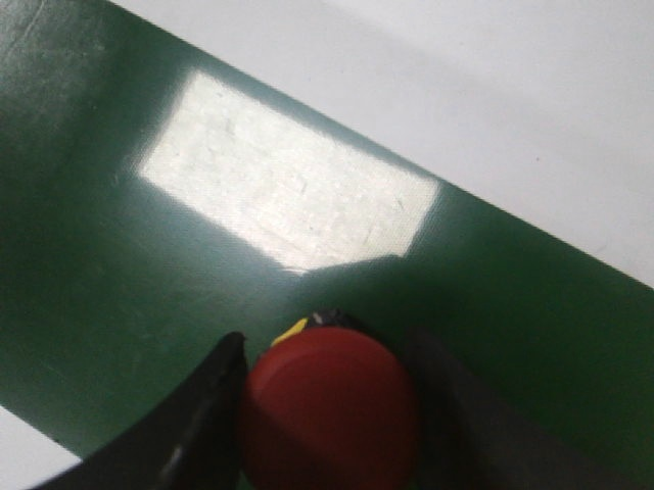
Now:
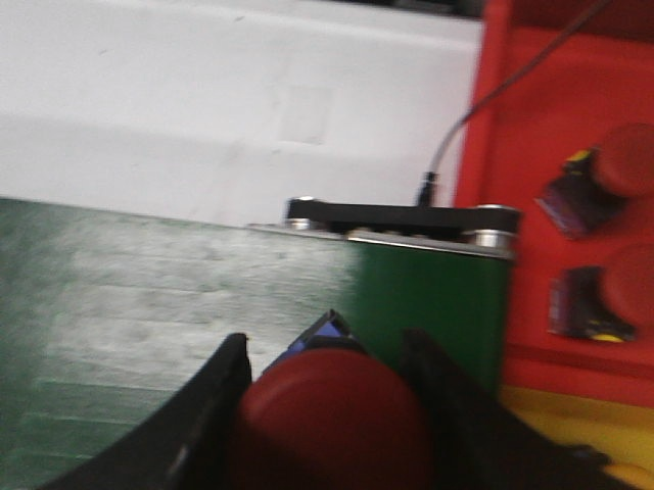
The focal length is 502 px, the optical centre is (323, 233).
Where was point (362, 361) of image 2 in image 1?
on the gripper
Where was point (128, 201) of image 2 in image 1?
[529, 204]
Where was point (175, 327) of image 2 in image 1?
out of view
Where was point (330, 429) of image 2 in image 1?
moved
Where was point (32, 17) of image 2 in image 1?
out of view
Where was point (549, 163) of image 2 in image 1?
out of view
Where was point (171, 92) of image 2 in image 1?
[622, 72]
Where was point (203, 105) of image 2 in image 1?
out of view
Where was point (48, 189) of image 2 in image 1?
[433, 151]
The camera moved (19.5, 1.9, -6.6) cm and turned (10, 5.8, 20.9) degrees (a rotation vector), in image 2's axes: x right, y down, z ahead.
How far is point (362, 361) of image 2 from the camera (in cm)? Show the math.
In image 1: it moves with the camera, so can't triangulate
Depth ≈ 8.6 cm
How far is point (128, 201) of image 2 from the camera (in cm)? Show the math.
In image 1: (529, 204)
Lens distortion: small
Corrected for the turn = (529, 204) rotated by (-10, -5.8, -20.9) degrees = (464, 230)
Parallax in x = 464 − 128 = 336 px
Pixels from centre = 464 − 323 = 141 px
Depth = (focal length × move right − pixels from centre × move ahead) ÷ parallax = (502 × 19.5 − 141 × (-6.6)) ÷ 336 = (9789 − (-930.6)) ÷ 336 = 10719.6 ÷ 336 = 31.9 cm
